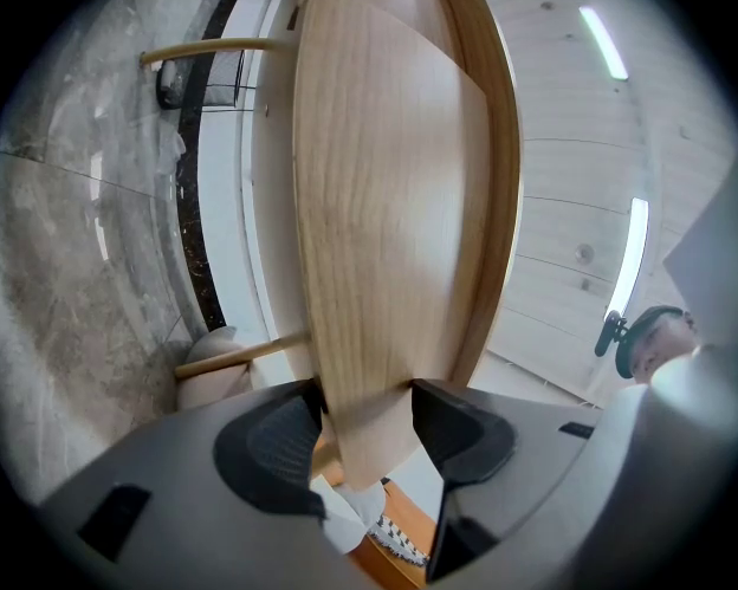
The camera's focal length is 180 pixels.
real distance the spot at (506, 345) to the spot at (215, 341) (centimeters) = 294
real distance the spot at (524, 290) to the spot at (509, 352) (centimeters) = 90
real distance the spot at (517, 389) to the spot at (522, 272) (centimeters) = 144
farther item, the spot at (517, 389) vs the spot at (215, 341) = spot at (517, 389)
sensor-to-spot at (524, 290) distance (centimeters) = 180
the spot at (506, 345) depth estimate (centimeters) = 205
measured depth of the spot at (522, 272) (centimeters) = 179
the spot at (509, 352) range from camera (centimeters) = 204
